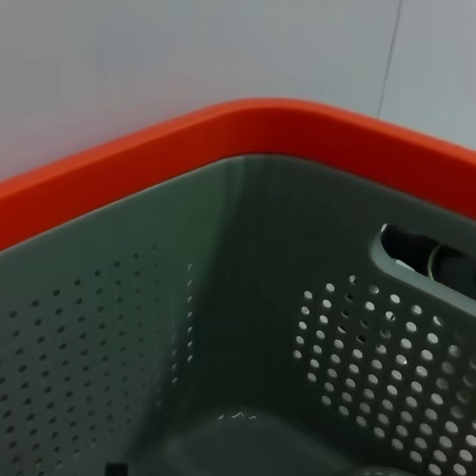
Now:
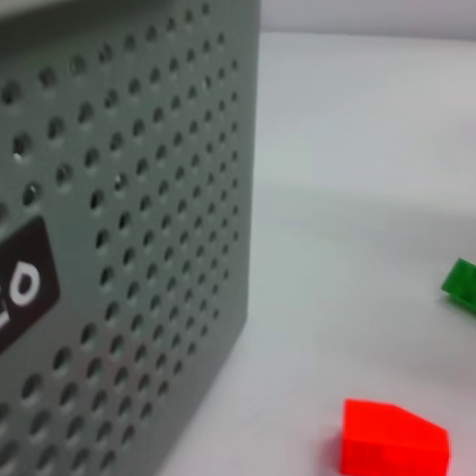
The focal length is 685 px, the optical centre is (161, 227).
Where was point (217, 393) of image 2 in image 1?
out of view
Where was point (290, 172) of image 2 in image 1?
out of view
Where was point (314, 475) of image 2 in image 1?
out of view
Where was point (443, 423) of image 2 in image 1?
out of view
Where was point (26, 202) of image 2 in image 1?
out of view
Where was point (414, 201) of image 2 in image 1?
out of view
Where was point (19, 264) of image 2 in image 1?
out of view
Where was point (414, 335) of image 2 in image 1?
out of view
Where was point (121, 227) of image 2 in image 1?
out of view
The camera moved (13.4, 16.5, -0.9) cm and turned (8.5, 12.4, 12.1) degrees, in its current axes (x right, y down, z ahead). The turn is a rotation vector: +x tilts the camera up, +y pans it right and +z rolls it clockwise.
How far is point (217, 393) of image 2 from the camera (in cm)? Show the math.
Same point in image 1: out of view, so can't triangulate
Depth by eye ≈ 26.1 cm
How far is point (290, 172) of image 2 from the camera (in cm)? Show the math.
Same point in image 1: out of view, so can't triangulate
Depth by eye ≈ 44.2 cm
